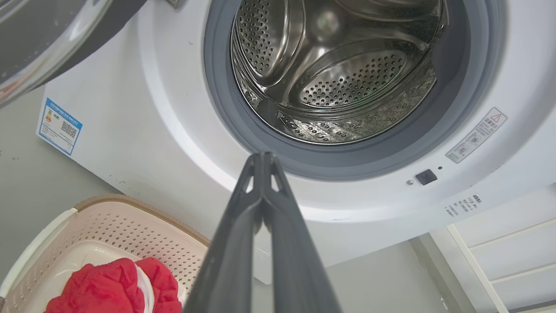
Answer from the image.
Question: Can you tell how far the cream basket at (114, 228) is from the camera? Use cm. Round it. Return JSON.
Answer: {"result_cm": 42}

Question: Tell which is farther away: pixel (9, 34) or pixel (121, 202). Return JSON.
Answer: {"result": "pixel (121, 202)"}

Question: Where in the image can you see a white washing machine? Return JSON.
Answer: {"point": [149, 138]}

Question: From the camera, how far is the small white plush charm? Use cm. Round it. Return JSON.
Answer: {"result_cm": null}

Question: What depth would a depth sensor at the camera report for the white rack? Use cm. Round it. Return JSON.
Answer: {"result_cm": 164}

